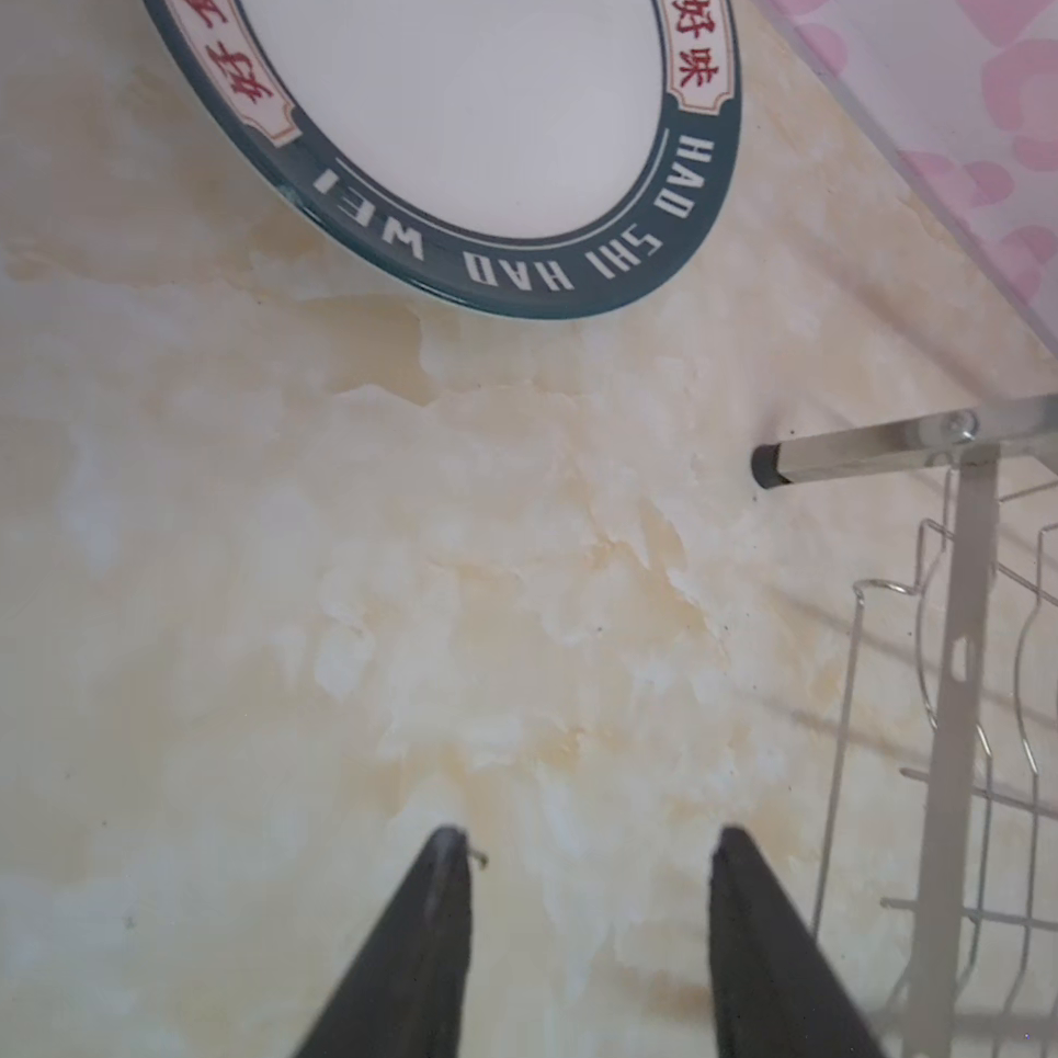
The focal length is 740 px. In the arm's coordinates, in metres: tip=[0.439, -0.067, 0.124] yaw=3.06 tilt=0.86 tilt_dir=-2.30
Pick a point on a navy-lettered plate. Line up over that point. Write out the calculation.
Navy-lettered plate: at (462, 43)
Going straight down, the gripper lands at: (318, 741)
Gap right in the picture ≈ 0.029 m
Gap up in the picture ≈ 0.192 m
Picture right, in the arm's axes = (cos(yaw), sin(yaw)) = (cos(3.06), sin(3.06)) = (-0.997, 0.082)
Picture up, in the arm's axes = (-sin(yaw), cos(yaw)) = (-0.082, -0.997)
Move = gap right × picture right + gap up × picture up = 0.029 × (-0.997, 0.082) + 0.192 × (-0.082, -0.997) = (-0.045, -0.189) m
New position = tip + move = (0.439, -0.067) + (-0.045, -0.189) = (0.394, -0.256) m
Length of the move = √((-0.045)² + (-0.189)²) = 0.194 m
Lined up before moving (within 0.02 m)? 0.194 ≥ 0.02, so no
